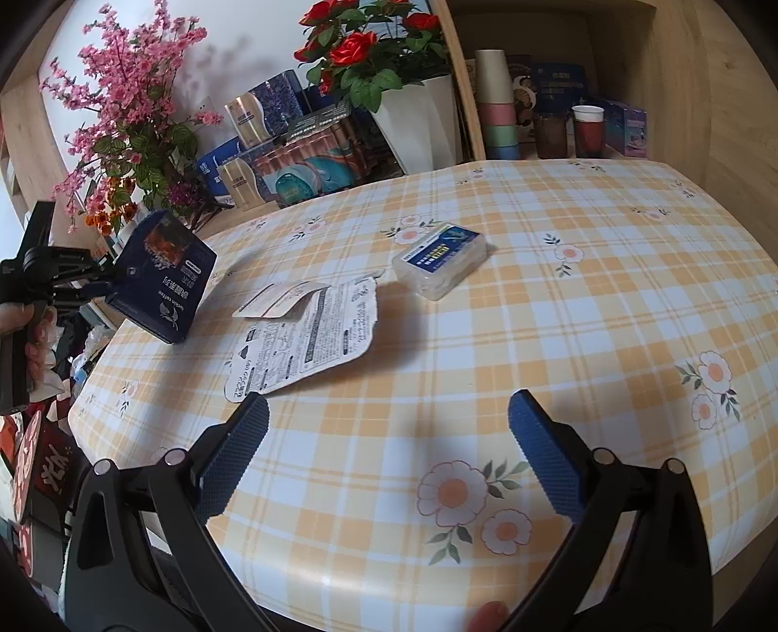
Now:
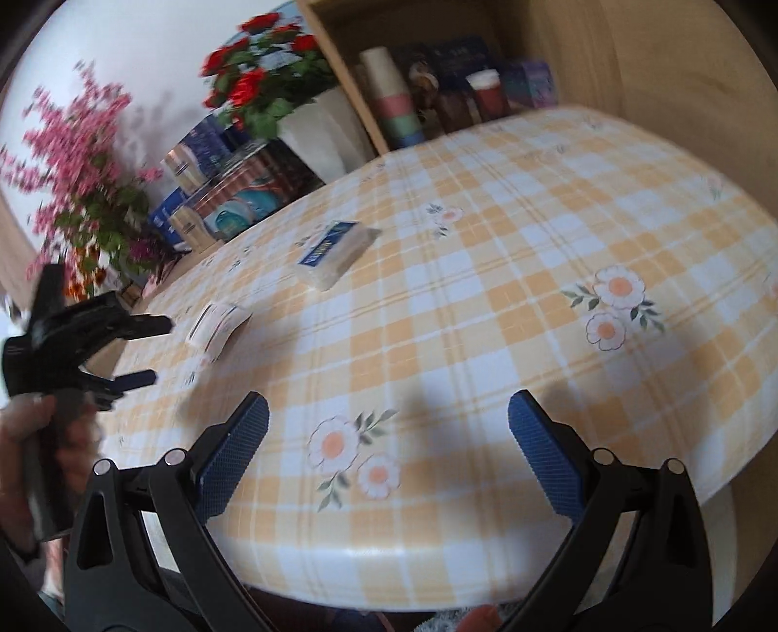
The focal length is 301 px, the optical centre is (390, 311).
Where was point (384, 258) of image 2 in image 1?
[505, 283]
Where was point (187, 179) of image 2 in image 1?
[249, 131]
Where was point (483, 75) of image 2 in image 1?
[590, 108]
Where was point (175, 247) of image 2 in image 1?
[217, 198]
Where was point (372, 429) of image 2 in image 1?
[503, 481]
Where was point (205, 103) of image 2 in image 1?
[295, 55]
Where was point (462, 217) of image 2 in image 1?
[583, 259]
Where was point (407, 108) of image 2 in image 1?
[512, 120]
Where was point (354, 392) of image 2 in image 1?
[481, 435]
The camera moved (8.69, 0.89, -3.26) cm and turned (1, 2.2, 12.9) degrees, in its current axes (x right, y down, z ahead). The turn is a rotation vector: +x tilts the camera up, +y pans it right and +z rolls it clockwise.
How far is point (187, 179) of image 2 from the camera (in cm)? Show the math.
In image 1: (249, 131)
Lens distortion: too large to triangulate
Depth by eye ≈ 66.5 cm
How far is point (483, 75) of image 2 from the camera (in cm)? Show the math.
In image 1: (590, 108)
Lens distortion: too large to triangulate
Depth by eye ≈ 42.0 cm
